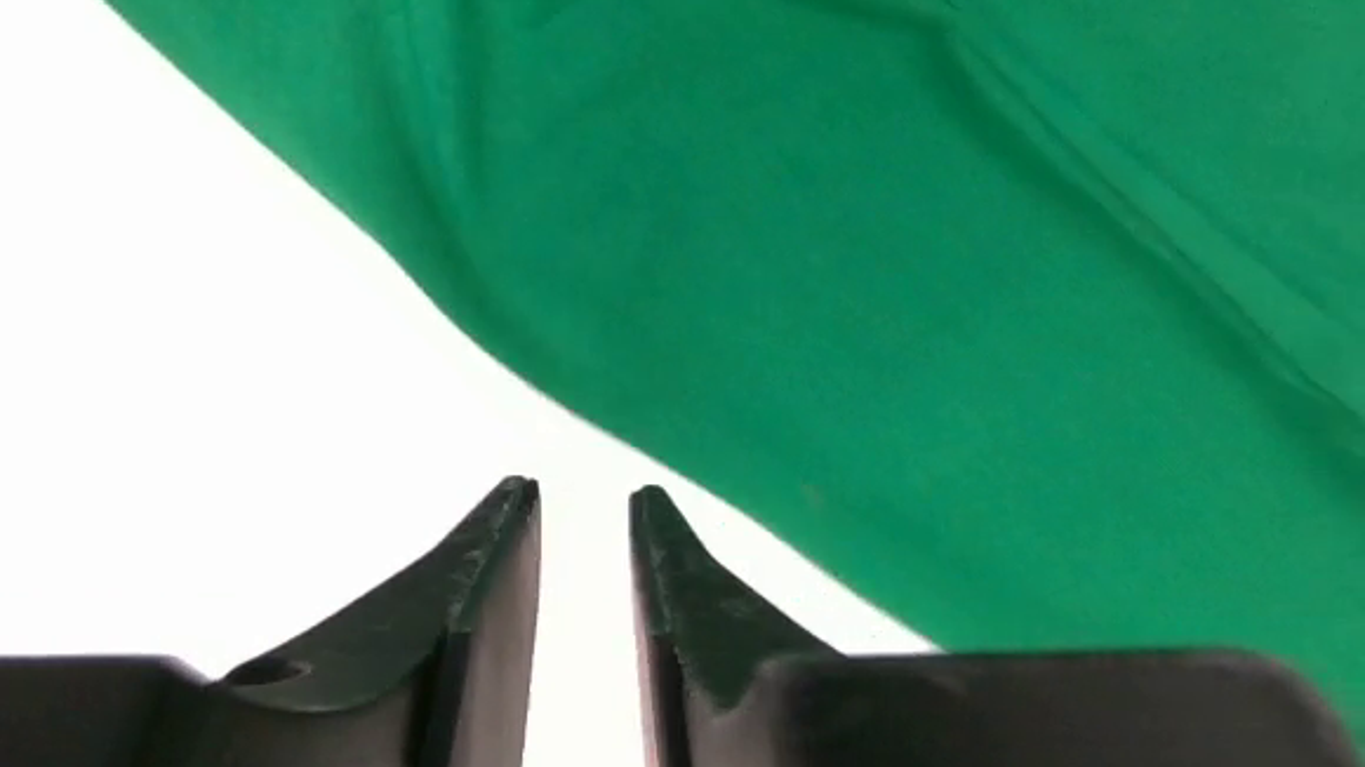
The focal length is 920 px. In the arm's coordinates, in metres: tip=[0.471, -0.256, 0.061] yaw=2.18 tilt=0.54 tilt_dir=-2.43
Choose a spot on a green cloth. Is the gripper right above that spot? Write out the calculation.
Green cloth: pixel (897, 158)
Spot straight below the gripper: (601, 397)
Gap right in the image ≈ 0.055 m
Gap up in the image ≈ 0.048 m
Image right, in the arm's axes = (cos(yaw), sin(yaw)) = (cos(2.18), sin(2.18)) = (-0.572, 0.820)
Image up, in the arm's axes = (-sin(yaw), cos(yaw)) = (-0.820, -0.572)
Move = gap right · image right + gap up · image up = 0.055 · (-0.572, 0.820) + 0.048 · (-0.820, -0.572) = (-0.071, 0.018) m
New position = tip + move = (0.471, -0.256) + (-0.071, 0.018) = (0.400, -0.238) m
Length of the move = √((-0.071)² + 0.018²) = 0.073 m
Lined up (within 0.02 m)? 0.073 ≥ 0.02, so no
